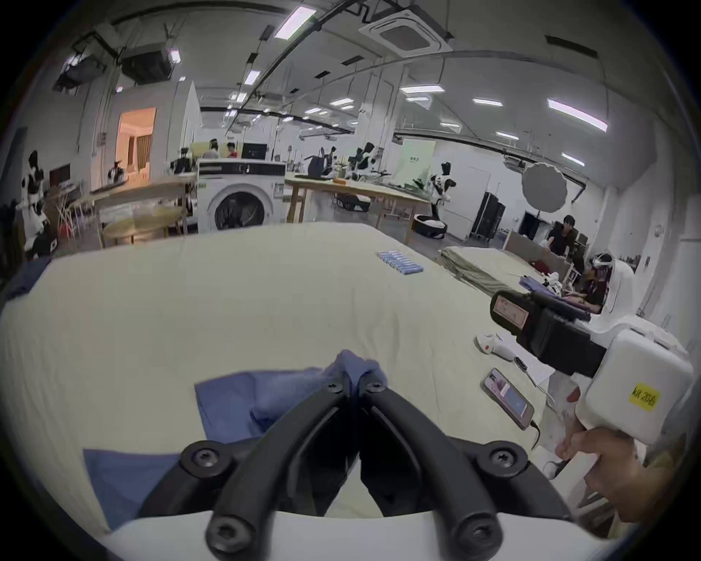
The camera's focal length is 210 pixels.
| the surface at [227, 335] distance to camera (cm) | 34.9 |
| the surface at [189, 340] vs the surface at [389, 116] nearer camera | surface at [189, 340] |
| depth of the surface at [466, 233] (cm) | 435.0 |
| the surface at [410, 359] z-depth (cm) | 40.7 |
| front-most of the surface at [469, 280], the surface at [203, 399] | surface at [203, 399] |
